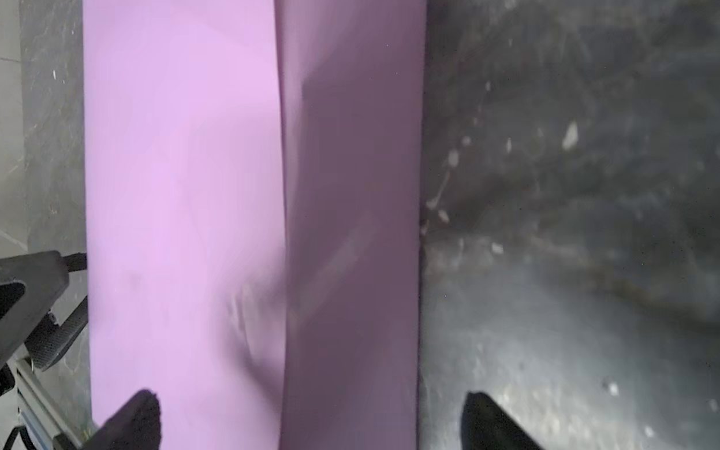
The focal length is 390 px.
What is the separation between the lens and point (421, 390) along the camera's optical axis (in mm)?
166

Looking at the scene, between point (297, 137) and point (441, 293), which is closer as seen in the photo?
point (297, 137)

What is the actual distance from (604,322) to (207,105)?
13.2 centimetres

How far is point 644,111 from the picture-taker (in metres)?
0.117

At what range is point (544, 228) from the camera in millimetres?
134

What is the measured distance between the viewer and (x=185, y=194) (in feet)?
0.381

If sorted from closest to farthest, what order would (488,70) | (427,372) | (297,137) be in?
(297,137) < (488,70) < (427,372)

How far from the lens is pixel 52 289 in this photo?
15.0 centimetres

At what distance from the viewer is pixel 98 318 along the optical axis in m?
0.163

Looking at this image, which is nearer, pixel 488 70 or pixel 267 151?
pixel 267 151

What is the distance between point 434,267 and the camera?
6.18 inches

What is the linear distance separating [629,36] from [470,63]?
1.74 inches

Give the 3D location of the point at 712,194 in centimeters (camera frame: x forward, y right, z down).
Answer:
(11.2, 9.0, -0.8)

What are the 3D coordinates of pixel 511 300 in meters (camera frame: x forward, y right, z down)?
(0.142, 0.050, 0.023)

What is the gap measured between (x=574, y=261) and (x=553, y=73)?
5.5cm

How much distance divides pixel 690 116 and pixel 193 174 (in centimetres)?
13.8

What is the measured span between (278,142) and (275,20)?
2.7cm

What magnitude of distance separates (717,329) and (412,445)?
105mm

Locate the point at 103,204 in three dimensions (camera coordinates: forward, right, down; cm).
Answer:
(15.0, -10.7, -0.8)

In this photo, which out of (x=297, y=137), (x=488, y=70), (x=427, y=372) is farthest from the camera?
(x=427, y=372)

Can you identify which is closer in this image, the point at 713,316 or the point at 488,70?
the point at 713,316

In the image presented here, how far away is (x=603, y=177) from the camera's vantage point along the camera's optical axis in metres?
0.124

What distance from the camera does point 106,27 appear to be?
0.132m
